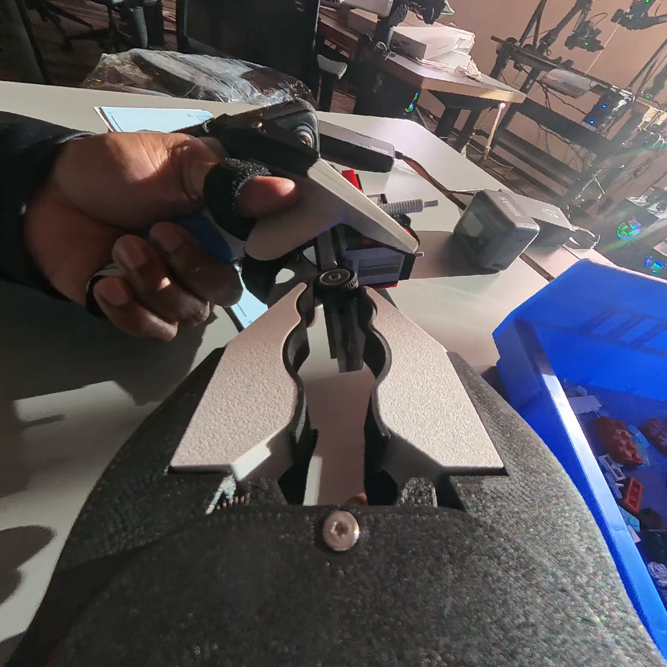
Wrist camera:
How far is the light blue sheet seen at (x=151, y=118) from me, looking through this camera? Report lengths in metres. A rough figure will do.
0.37
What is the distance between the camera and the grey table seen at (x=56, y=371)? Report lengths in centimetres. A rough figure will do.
17
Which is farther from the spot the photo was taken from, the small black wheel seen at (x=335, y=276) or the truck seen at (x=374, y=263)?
truck
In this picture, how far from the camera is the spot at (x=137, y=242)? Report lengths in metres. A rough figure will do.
0.15
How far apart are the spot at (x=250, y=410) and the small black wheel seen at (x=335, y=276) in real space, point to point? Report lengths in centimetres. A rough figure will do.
8
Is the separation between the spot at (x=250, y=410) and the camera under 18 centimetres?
Yes
